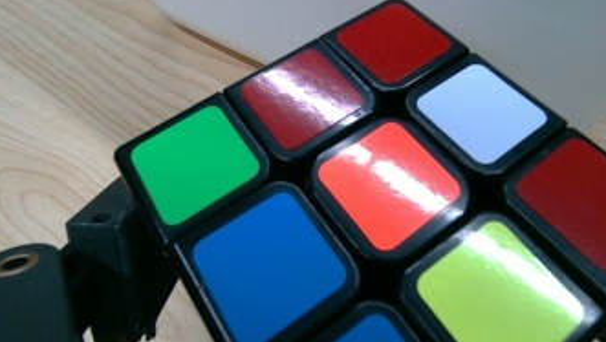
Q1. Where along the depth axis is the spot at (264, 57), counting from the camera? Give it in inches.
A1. The depth is 7.7 inches.

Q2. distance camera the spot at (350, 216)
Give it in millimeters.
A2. Roughly 66 millimeters from the viewpoint.

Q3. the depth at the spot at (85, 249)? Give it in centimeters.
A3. 7.4 centimeters or so.

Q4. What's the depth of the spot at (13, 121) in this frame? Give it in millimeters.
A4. The depth is 214 millimeters.

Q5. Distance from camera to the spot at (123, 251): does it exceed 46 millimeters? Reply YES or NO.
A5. YES

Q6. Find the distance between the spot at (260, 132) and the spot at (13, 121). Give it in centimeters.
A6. It's about 20.0 centimeters.

